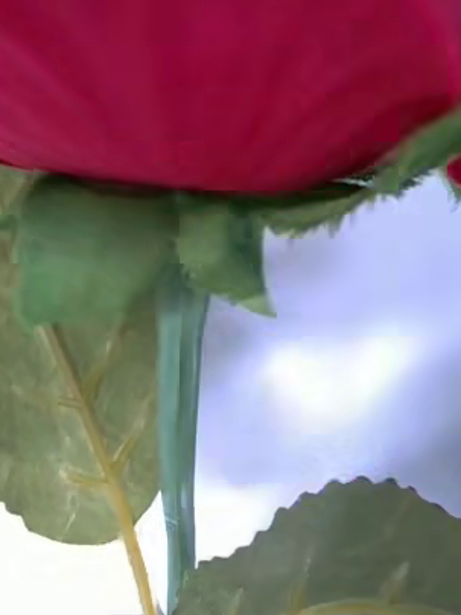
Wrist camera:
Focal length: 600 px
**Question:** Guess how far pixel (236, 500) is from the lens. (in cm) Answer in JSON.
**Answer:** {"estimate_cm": 13.1}

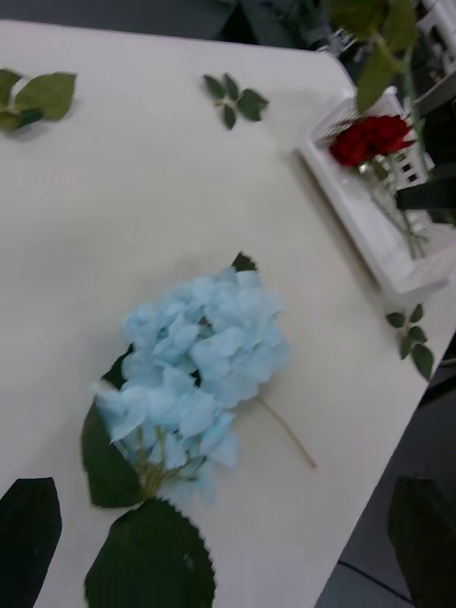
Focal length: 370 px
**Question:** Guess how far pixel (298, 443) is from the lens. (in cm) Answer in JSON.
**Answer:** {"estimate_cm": 45.4}

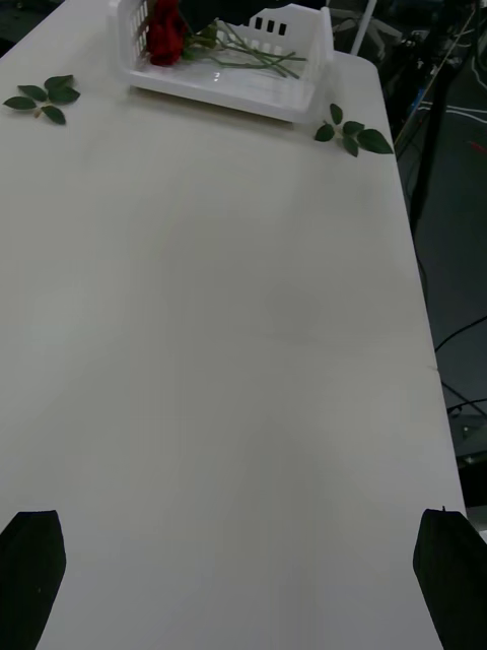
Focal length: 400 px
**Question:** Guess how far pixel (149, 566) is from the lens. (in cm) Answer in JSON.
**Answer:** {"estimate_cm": 30.9}

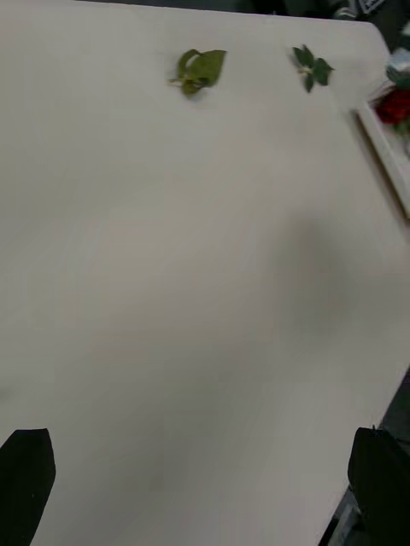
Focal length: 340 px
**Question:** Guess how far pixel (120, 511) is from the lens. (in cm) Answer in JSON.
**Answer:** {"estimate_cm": 29.4}

